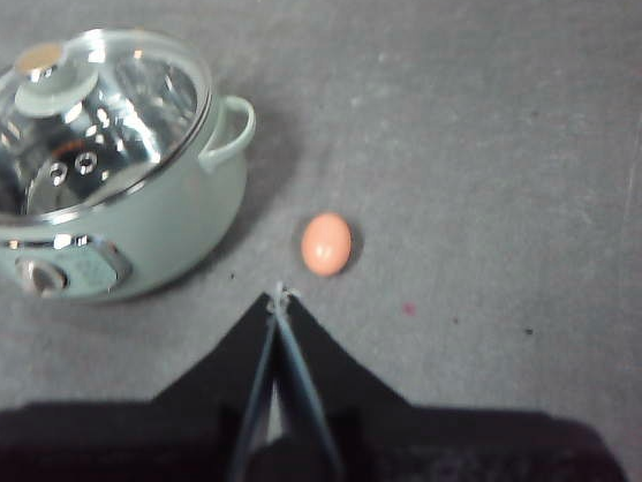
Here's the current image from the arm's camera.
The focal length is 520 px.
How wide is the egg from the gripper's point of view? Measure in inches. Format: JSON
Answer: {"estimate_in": 1.7}
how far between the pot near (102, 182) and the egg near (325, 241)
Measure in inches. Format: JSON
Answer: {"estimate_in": 9.6}
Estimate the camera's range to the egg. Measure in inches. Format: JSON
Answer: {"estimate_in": 17.2}
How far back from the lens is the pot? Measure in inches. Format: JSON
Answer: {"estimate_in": 20.7}
